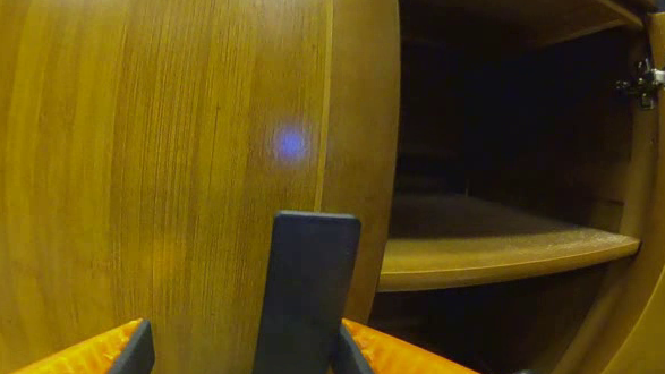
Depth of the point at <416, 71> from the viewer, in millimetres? It's 524 millimetres away.
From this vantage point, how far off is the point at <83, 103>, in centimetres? Approximately 12.2 centimetres.
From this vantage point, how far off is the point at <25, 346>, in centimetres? The depth is 13.5 centimetres.
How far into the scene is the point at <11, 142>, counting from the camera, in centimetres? Somewhere near 11.6 centimetres.
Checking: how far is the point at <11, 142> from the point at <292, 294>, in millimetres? Close to 145 millimetres.
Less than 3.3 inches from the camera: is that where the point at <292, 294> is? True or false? False
